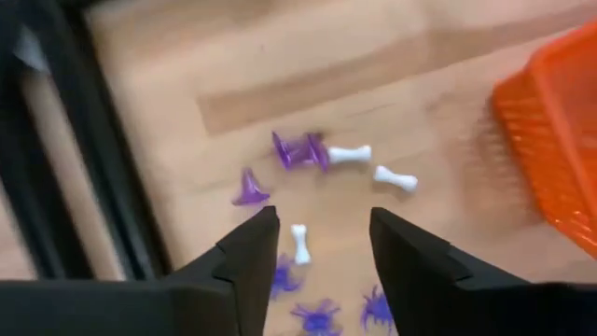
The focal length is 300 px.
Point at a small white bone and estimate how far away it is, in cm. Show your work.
Position in the image: (340, 154)
Edge pixels: (328, 155), (370, 154)
Apparent span = √((370 − 328)² + (155 − 154)²) = 42 px
Physical span ≈ 2.5 cm
Depth = focal length × physical span ÷ apparent span = 300 × 2.5 ÷ 42 = 17.9 cm
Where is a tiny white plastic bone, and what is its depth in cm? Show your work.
Position in the image: (297, 229)
Edge pixels: (298, 225), (303, 263)
Apparent span = √((303 − 298)² + (263 − 225)²) = 38 px
Physical span ≈ 2.5 cm
Depth = focal length × physical span ÷ apparent span = 300 × 2.5 ÷ 38 = 19.7 cm
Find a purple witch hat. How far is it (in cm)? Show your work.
Position in the image: (252, 196)
Edge pixels: (242, 186), (268, 195)
Apparent span = √((268 − 242)² + (195 − 186)²) = 28 px
Physical span ≈ 1.7 cm
Depth = focal length × physical span ÷ apparent span = 300 × 1.7 ÷ 28 = 18.2 cm
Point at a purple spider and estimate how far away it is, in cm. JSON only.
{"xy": [318, 318], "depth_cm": 19.3}
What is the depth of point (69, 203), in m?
0.186
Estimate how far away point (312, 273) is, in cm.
19.0
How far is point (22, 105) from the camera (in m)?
0.174
